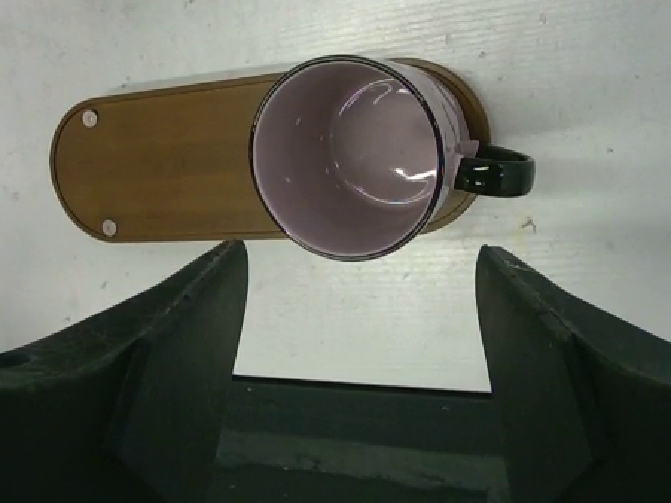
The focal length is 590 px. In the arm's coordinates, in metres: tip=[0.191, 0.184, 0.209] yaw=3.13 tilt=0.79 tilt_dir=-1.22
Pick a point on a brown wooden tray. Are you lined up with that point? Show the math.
Brown wooden tray: at (156, 173)
Going straight down, the gripper lands at: (439, 198)
Gap right in the picture ≈ -0.207 m
Gap up in the picture ≈ -0.009 m, ignoring height (the point only appears above the landing spot because of the viewpoint)
Picture right, in the arm's axes = (cos(yaw), sin(yaw)) = (cos(3.13), sin(3.13)) = (-1.000, 0.012)
Picture up, in the arm's axes = (-sin(yaw), cos(yaw)) = (-0.012, -1.000)
Move = gap right * picture right + gap up * picture up = -0.207 * (-1.000, 0.012) + (-0.009) * (-0.012, -1.000) = (0.207, 0.007) m
New position = tip + move = (0.191, 0.184) + (0.207, 0.007) = (0.398, 0.191) m
Distance to move = sqrt(0.207^2 + 0.007^2) = 0.207 m
Lined up (within 0.02 m)? 0.207 >= 0.02, so no
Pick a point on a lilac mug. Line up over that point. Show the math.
Lilac mug: at (362, 148)
Going straight down, the gripper lands at: (439, 198)
Gap right in the picture ≈ -0.063 m
Gap up in the picture ≈ 0.012 m
Picture right, in the arm's axes = (cos(yaw), sin(yaw)) = (cos(3.13), sin(3.13)) = (-1.000, 0.012)
Picture up, in the arm's axes = (-sin(yaw), cos(yaw)) = (-0.012, -1.000)
Move = gap right * picture right + gap up * picture up = -0.063 * (-1.000, 0.012) + 0.012 * (-0.012, -1.000) = (0.063, -0.013) m
New position = tip + move = (0.191, 0.184) + (0.063, -0.013) = (0.254, 0.171) m
Distance to move = sqrt(0.063^2 + (-0.013)^2) = 0.064 m
Already lined up (within 0.02 m)? 0.064 >= 0.02, so no
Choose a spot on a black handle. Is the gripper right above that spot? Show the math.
Black handle: at (497, 173)
Going straight down, the gripper lands at: (439, 198)
Gap right in the picture ≈ 0.022 m
Gap up in the picture ≈ 0.010 m
Picture right, in the arm's axes = (cos(yaw), sin(yaw)) = (cos(3.13), sin(3.13)) = (-1.000, 0.012)
Picture up, in the arm's axes = (-sin(yaw), cos(yaw)) = (-0.012, -1.000)
Move = gap right * picture right + gap up * picture up = 0.022 * (-1.000, 0.012) + 0.010 * (-0.012, -1.000) = (-0.022, -0.010) m
New position = tip + move = (0.191, 0.184) + (-0.022, -0.010) = (0.169, 0.174) m
Distance to move = sqrt((-0.022)^2 + (-0.010)^2) = 0.024 m
Lined up (within 0.02 m)? 0.024 >= 0.02, so no
